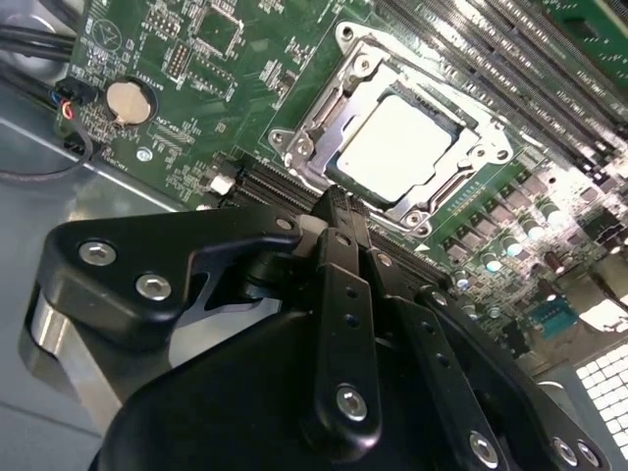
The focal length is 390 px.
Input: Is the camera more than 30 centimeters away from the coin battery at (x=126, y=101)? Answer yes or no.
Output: No.
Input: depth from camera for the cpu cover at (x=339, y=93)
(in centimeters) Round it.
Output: 17 centimeters.
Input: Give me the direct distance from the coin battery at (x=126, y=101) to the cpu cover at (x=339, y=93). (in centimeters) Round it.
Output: 10 centimeters.
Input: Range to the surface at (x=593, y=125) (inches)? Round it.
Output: 7 inches.
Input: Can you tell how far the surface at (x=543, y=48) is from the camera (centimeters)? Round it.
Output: 16 centimeters.
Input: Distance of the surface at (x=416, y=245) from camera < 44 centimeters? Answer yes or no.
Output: Yes.
